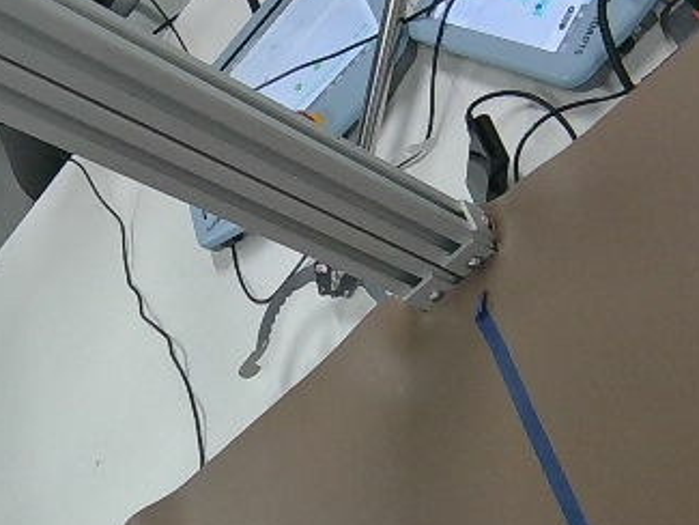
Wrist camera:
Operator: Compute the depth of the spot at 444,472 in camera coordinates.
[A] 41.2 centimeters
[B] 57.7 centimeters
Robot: [B]
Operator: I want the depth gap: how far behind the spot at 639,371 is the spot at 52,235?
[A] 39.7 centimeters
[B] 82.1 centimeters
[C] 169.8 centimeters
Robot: [B]
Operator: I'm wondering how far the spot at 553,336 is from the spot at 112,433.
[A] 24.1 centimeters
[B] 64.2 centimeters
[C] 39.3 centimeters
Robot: [B]
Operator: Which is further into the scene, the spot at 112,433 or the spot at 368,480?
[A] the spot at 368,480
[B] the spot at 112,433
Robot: [B]
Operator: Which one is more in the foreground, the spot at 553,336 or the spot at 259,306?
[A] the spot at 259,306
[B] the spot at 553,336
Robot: [B]
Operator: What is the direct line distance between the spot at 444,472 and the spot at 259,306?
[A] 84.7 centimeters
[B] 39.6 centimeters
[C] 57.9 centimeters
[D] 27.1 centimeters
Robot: [B]
